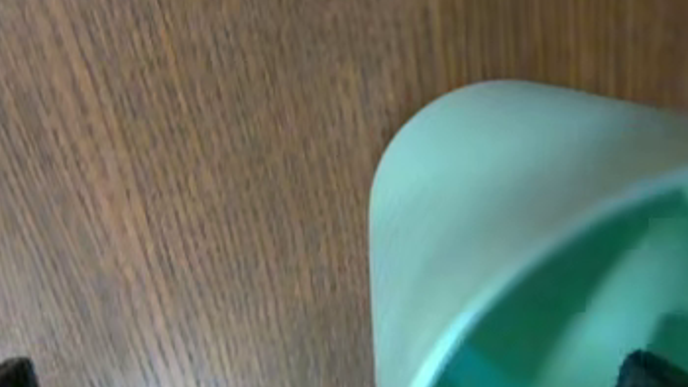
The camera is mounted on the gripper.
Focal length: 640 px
Find the distance between the spot at (x=59, y=221) and the camera. Report lengths in cm. Tell me briefly. Answer: The z-distance from the camera to the spot at (x=59, y=221) is 14.6 centimeters.
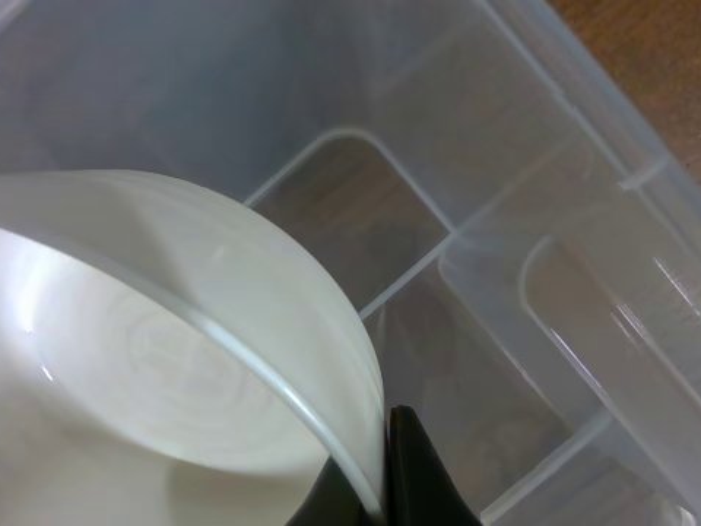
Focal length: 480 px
Find the distance between the spot at (x=260, y=176) and the camera. Report lengths in cm. Tell me briefly. Answer: The z-distance from the camera to the spot at (x=260, y=176) is 20.9 centimeters.
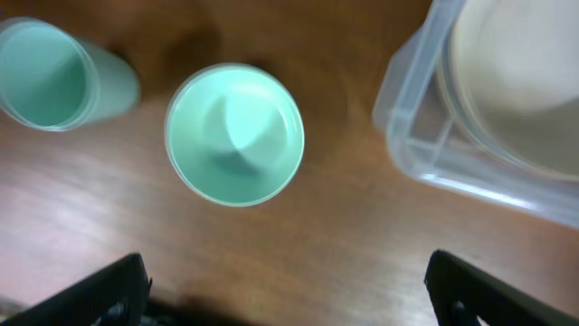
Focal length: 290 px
Find the distance between the spot at (x=434, y=85) and the camera. Report lengths in cm. Tell me briefly. Answer: The z-distance from the camera to the spot at (x=434, y=85) is 27.6 centimeters.
